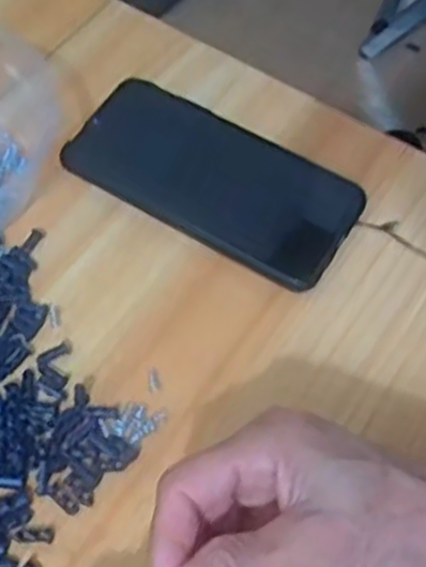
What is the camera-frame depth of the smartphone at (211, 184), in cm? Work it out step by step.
Edge pixels: (92, 115), (340, 246)
Actual span across the view ≈ 16.2 cm
Span in the image = √((340 - 92)² + (246 - 115)²) = 280 px
Focal length ≈ 760 px
Distance from the camera = focal length × actual span / span in the image = 760 × 16.2 / 280 = 44.0 cm
